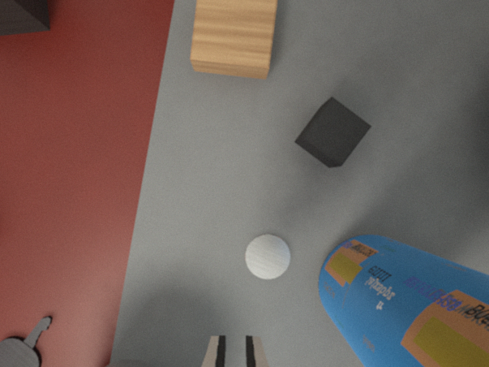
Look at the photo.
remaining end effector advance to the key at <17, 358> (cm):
5.9
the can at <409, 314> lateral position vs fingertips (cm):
right by 4.9
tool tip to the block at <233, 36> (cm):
13.4
